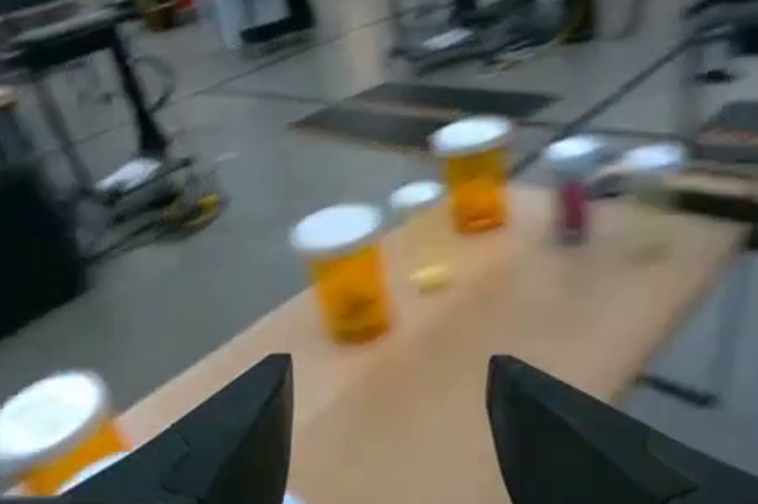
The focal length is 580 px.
The along-axis distance from the fingertips to the small bottle at (419, 208) works out to 8.7 in.
With respect to the gripper tips, the lateral displacement of the small bottle at (419, 208) is 1.3 in to the right.
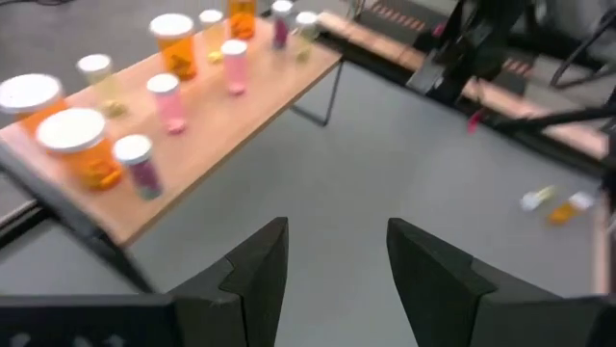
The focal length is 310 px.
The along-axis distance from the fingertips to the small pink bottle at (164, 83) works out to 8.6 in.
With respect to the gripper tips, the lateral displacement of the white cap at (31, 92) is 9.8 in to the left.
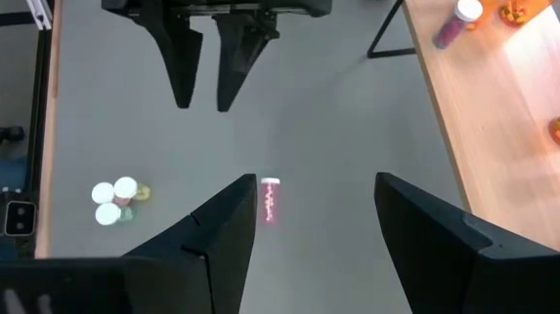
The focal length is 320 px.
The along-axis distance from the fingertips to the bottle at (467, 10) works out to 10.5 in.
With respect to the gripper tips, the lateral displacement of the bottle at (467, 10) is 6.9 in to the right.
